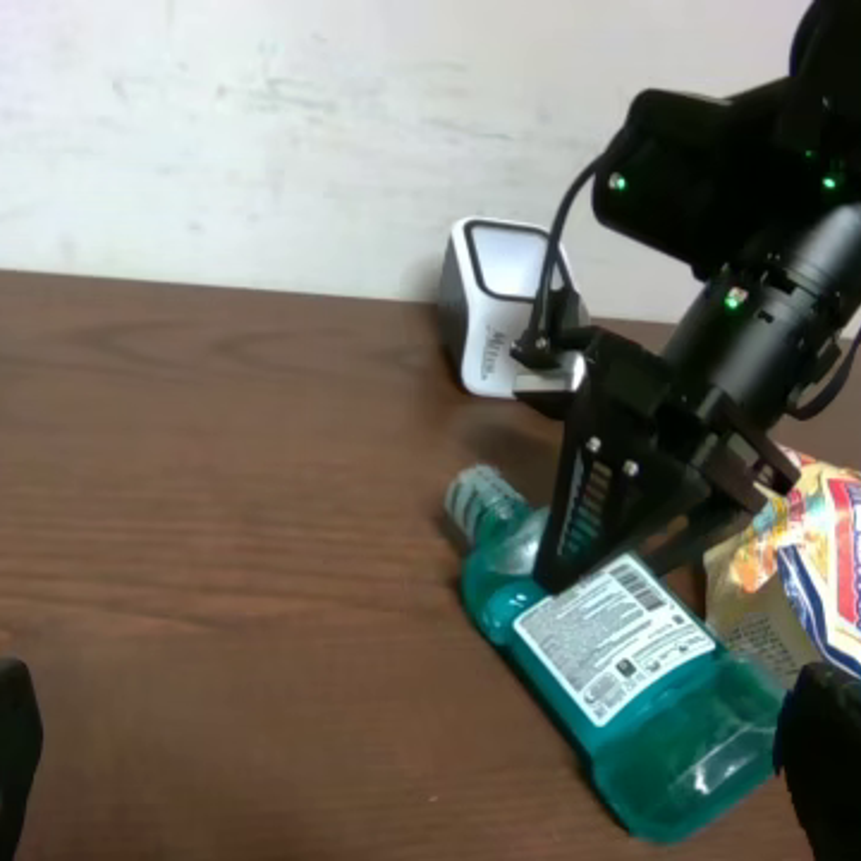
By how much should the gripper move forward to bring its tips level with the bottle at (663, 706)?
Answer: about 137 millimetres
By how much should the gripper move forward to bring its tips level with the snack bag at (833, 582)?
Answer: about 197 millimetres
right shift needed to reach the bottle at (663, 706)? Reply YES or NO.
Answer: YES
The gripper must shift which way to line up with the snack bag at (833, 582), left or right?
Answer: right
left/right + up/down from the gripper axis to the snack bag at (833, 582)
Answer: right: 183 millimetres; down: 130 millimetres
